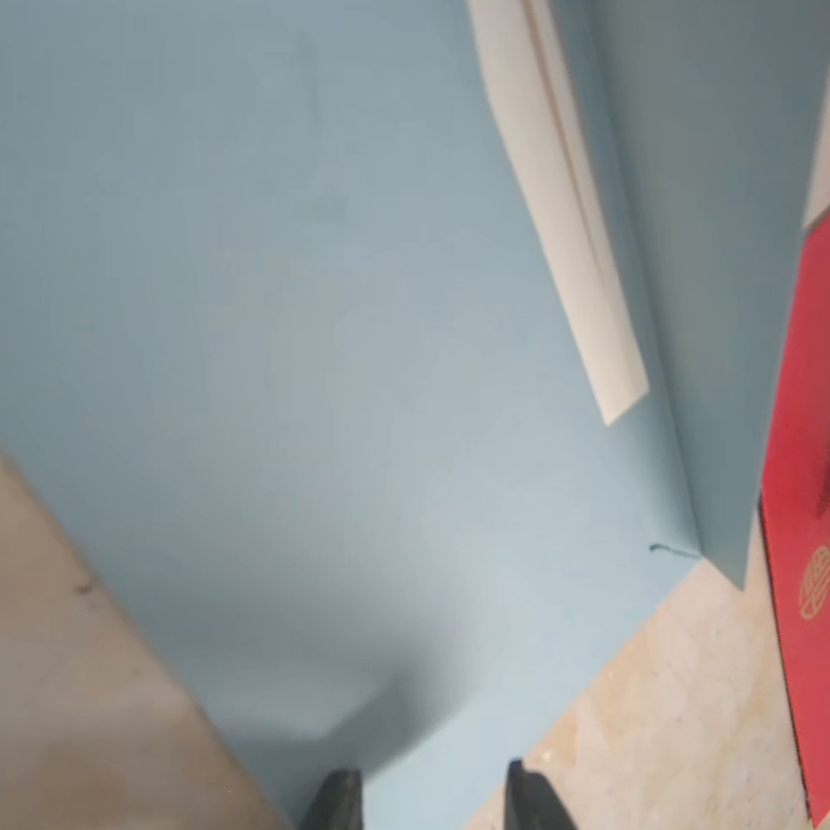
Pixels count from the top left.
With a barrier placed midway between the light blue envelope and the white card seen at (548, 143), which side of it in the image, right or left, would the arm reach to grab the light blue envelope? Left.
Working right-to-left across the frame, which of the light blue envelope and the white card seen at (548, 143) gets handled last, the white card seen at (548, 143) or the light blue envelope? The light blue envelope.
